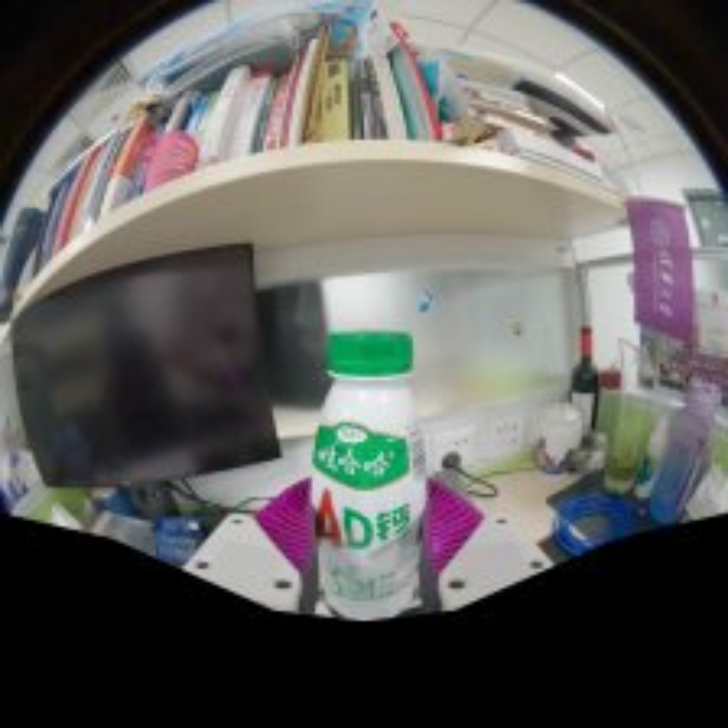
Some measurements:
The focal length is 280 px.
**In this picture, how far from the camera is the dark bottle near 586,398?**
~44.1 centimeters

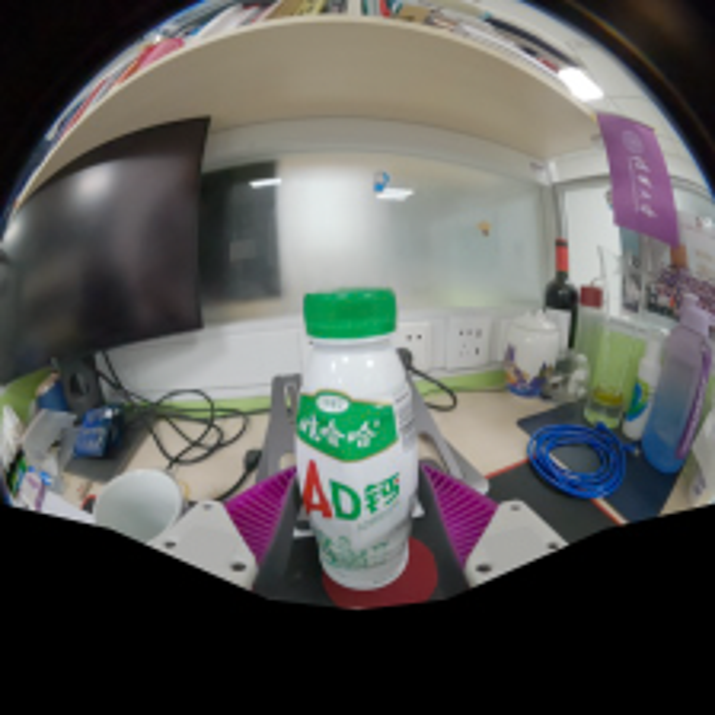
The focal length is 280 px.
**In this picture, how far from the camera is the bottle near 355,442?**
~10.5 centimeters

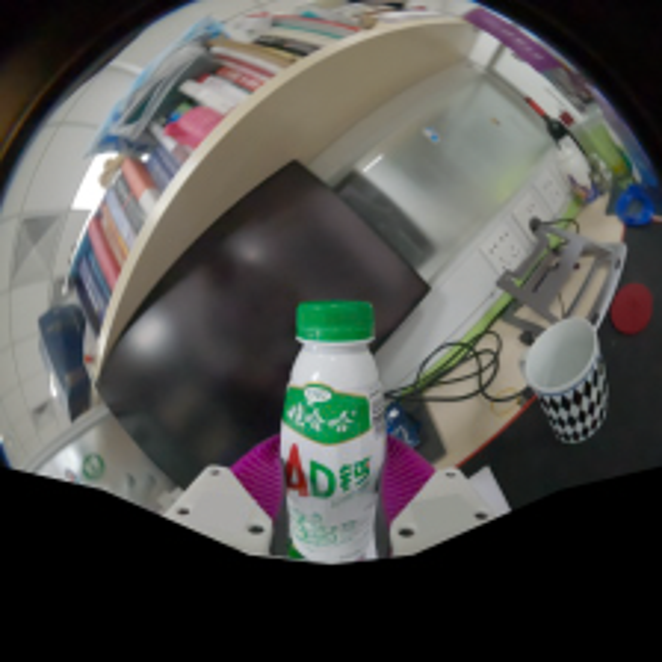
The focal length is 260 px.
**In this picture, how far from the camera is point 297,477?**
~10.3 centimeters

